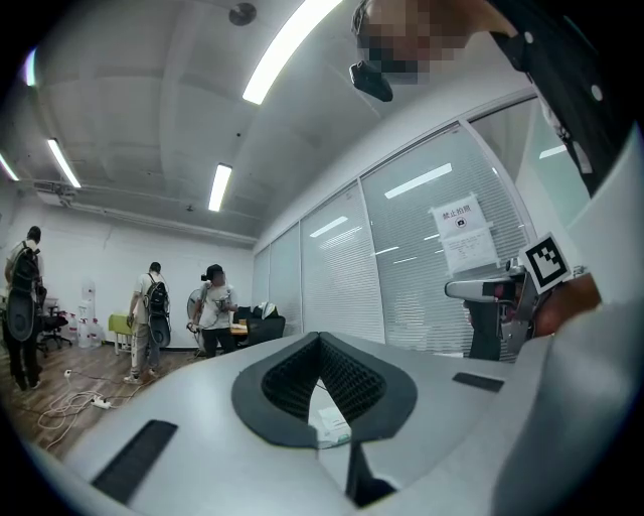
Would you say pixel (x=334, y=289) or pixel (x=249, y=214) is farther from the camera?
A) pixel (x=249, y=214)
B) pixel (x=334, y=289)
A
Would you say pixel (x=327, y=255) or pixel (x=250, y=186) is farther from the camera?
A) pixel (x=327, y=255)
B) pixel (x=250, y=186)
B
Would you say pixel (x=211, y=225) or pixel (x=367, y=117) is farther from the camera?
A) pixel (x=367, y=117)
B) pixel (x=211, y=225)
B
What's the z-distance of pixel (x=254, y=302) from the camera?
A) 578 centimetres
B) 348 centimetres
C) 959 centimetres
B
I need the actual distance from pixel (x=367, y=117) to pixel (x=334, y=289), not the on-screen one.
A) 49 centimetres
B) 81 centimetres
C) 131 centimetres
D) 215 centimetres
D
